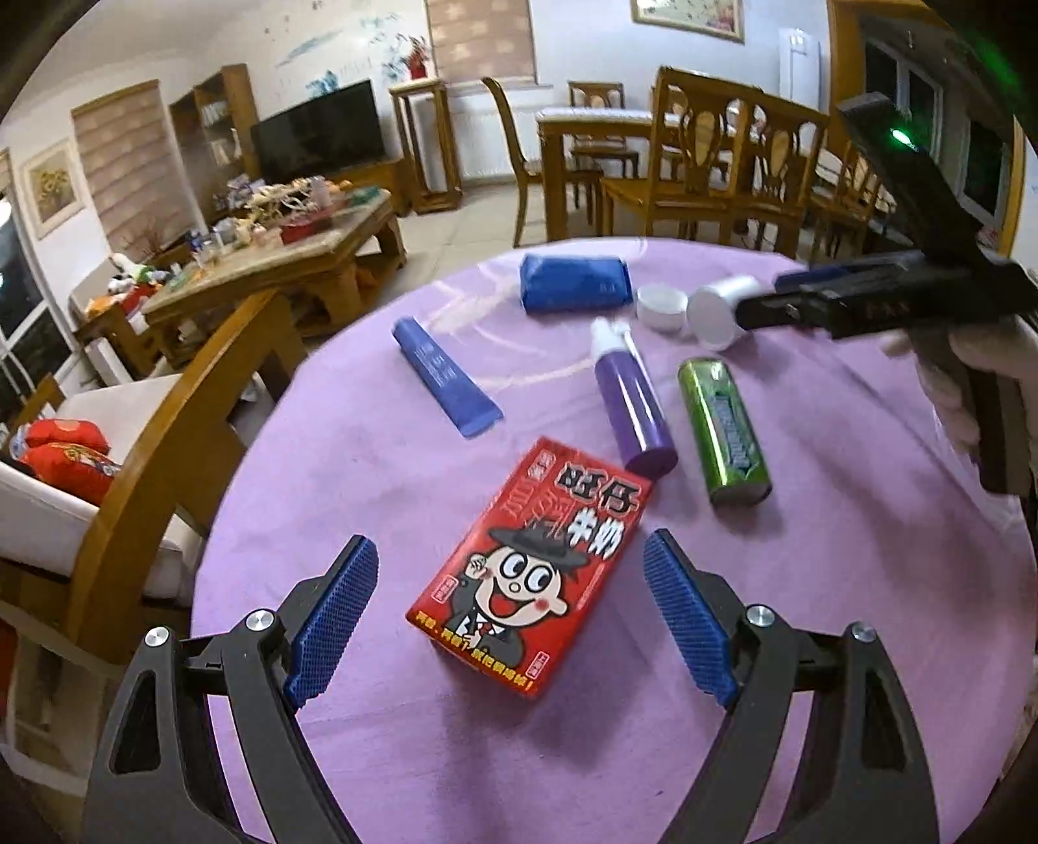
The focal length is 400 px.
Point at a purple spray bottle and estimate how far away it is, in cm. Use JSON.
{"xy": [630, 409], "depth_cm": 17.2}
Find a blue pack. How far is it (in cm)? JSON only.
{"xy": [575, 283], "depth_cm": 26.1}
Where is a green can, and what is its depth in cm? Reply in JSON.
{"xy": [724, 432], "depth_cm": 16.1}
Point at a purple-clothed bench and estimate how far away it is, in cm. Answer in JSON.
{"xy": [390, 747], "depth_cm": 10.3}
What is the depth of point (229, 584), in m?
0.15
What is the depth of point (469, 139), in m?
2.68
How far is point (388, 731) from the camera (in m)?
0.11
